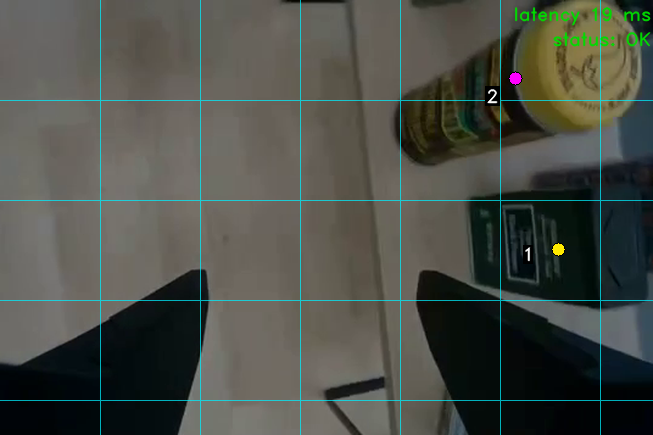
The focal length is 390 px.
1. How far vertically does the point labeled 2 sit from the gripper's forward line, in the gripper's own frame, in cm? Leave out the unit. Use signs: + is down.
-5.4
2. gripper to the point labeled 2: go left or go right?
right
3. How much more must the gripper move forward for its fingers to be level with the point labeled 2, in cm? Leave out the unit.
6.8
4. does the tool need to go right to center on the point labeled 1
yes
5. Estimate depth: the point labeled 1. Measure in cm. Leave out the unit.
19.9
